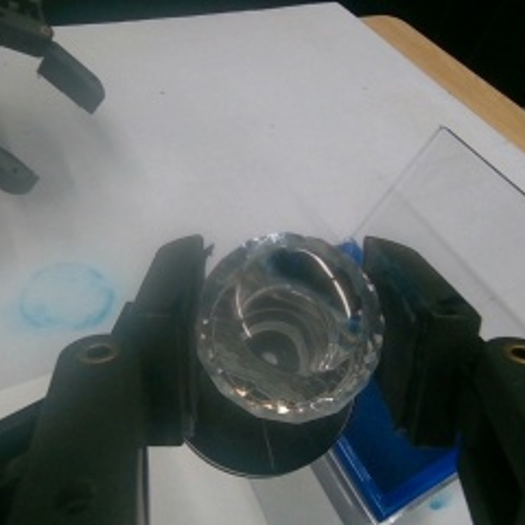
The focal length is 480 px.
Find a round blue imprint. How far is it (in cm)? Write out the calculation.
Pixel: (68, 294)
Edge pixels: (22, 295), (114, 295)
Size in the image = 114 - 22 = 92 px
Actual size ≈ 4.8 cm
Distance = focal length * actual size / size in the image = 480 * 4.8 / 92 = 25.0 cm
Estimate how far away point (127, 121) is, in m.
0.361
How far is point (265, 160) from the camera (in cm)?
35.3
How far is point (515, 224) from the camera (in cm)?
22.6
